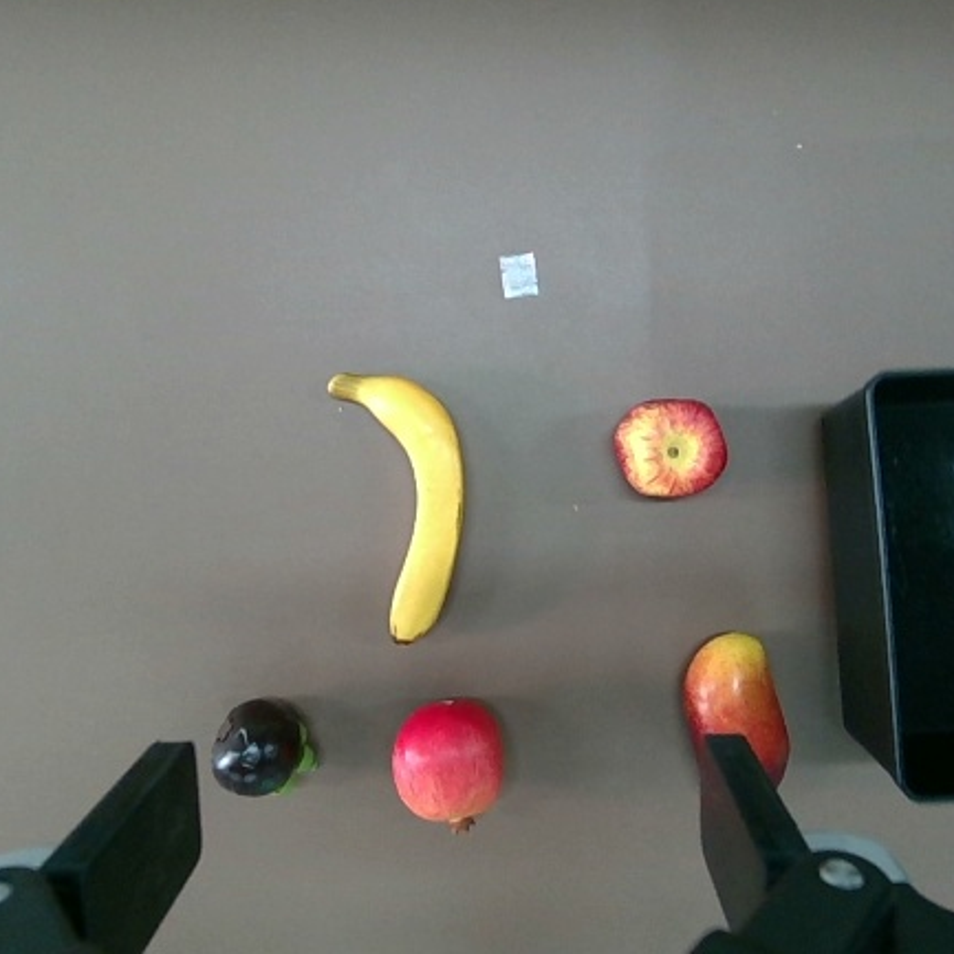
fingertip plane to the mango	15.2 inches.
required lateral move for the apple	Right.
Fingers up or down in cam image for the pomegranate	Down.
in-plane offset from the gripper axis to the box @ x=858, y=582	Right 9.2 inches and down 2.6 inches.
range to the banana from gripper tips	16.4 inches.
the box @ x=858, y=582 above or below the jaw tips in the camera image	Above.
